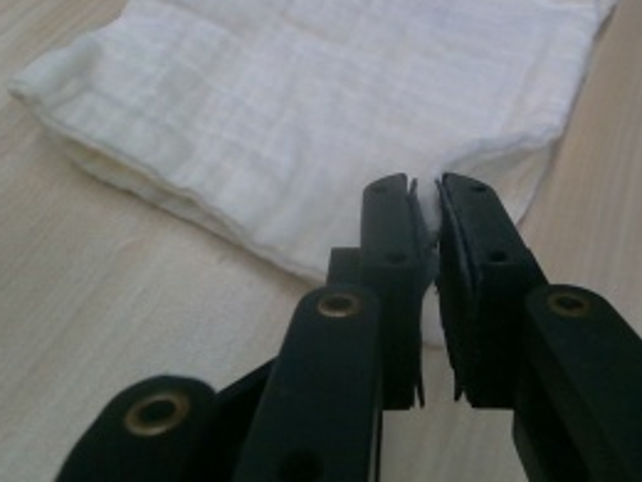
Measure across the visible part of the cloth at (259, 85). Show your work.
Physical size ≈ 17.9 cm
Edge pixels: (13, 85), (579, 85)
Size in pixels = 579 − 13 = 566 px
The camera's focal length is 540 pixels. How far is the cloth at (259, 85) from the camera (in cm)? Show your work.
Distance = focal length × physical size ÷ size in pixels = 540 × 17.9 ÷ 566 = 17.1 cm
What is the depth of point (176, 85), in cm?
16.0
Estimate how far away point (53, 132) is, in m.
0.147
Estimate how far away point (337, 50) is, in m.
0.178
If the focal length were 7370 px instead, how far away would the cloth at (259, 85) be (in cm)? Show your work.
Distance = focal length × physical size ÷ size in pixels = 7370 × 17.9 ÷ 566 = 233.1 cm
